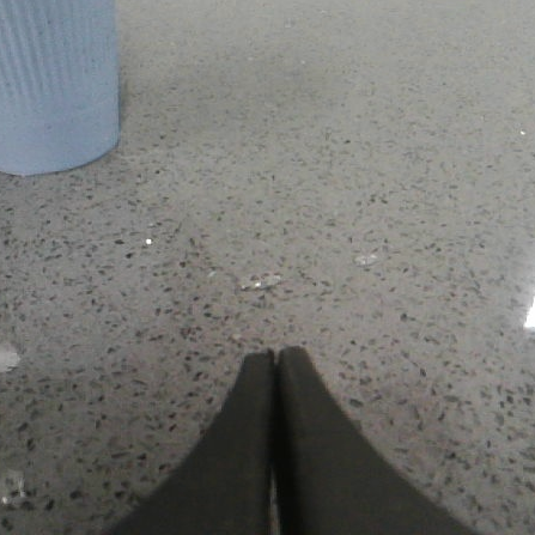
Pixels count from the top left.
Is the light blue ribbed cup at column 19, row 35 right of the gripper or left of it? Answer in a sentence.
The lateral correction needed for the light blue ribbed cup at column 19, row 35 is to the left.

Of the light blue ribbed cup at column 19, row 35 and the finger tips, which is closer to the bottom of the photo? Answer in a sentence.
The finger tips are nearer the bottom of the photo than the light blue ribbed cup at column 19, row 35.

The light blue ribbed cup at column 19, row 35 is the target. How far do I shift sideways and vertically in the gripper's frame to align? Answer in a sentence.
Aligning the claw with the light blue ribbed cup at column 19, row 35 in the tool frame takes 8.5 centimetres left and 6.4 centimetres up.

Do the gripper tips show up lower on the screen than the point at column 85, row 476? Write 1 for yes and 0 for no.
0.

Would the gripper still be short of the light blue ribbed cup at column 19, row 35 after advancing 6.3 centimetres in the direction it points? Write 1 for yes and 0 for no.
1

